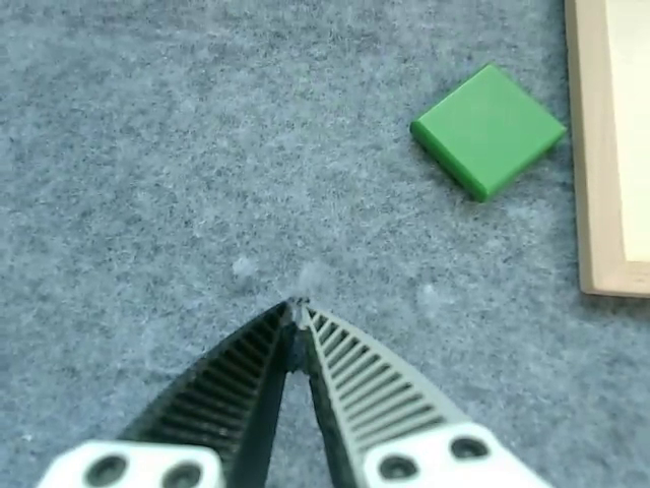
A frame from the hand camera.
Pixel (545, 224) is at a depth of 14.8 cm.
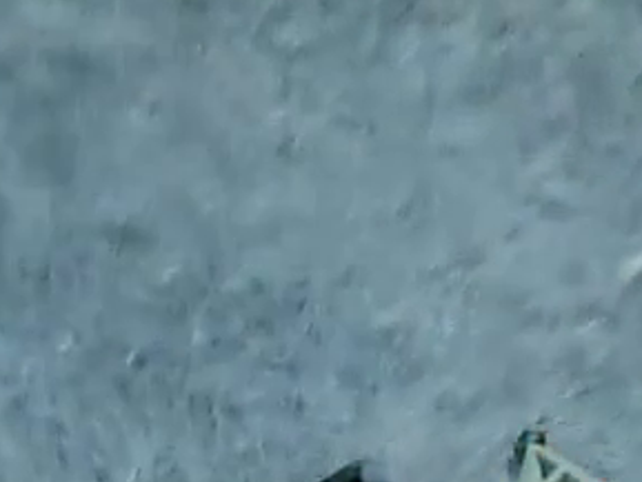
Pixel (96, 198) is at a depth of 17.1 cm.
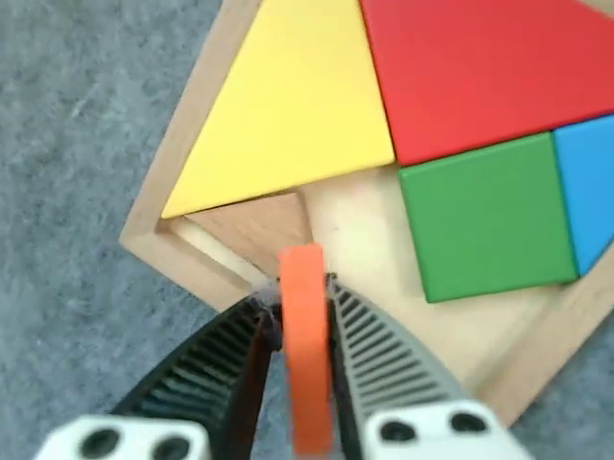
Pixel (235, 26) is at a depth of 10.9 cm.
